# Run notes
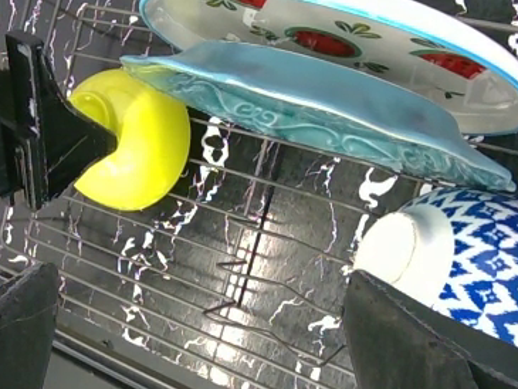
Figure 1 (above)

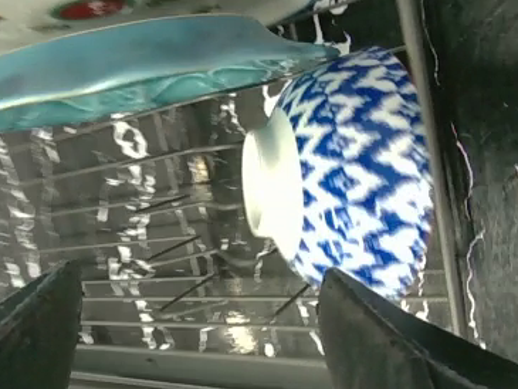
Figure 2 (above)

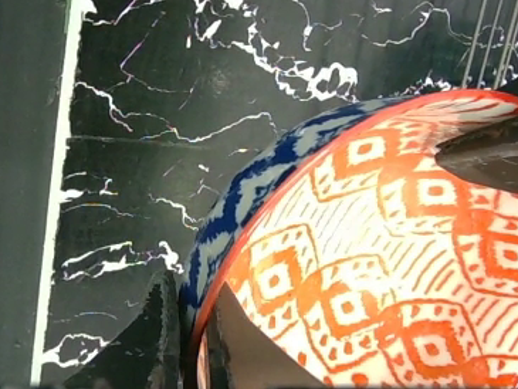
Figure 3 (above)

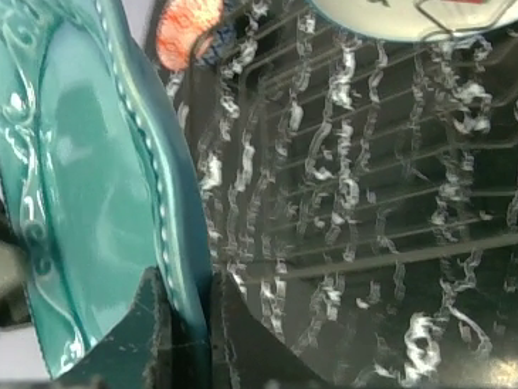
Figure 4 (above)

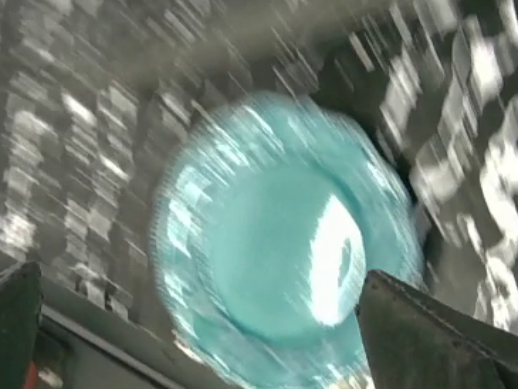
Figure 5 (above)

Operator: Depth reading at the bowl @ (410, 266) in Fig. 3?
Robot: 0.177 metres
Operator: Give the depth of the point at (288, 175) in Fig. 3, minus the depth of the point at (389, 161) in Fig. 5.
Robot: -0.264 metres
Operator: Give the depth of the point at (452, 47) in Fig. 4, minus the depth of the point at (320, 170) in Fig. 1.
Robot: 0.075 metres
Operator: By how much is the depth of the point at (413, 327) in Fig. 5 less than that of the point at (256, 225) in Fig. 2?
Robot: 0.149 metres
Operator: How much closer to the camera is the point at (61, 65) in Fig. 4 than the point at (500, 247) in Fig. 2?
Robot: 0.121 metres
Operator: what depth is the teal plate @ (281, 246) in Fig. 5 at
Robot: 0.402 metres
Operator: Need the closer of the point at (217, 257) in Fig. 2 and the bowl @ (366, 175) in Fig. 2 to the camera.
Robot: The bowl @ (366, 175) in Fig. 2
